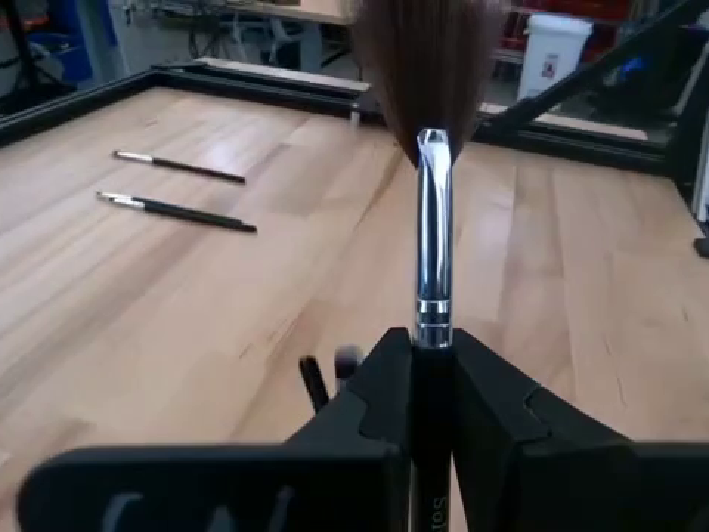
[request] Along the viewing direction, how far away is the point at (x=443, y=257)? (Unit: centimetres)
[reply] 9
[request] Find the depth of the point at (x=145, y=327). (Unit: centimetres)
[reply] 31
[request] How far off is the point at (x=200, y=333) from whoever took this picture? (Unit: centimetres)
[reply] 31
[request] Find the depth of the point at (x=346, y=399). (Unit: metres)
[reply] 0.07
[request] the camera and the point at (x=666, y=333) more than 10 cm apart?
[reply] Yes
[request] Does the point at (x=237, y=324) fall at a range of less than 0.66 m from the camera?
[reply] Yes
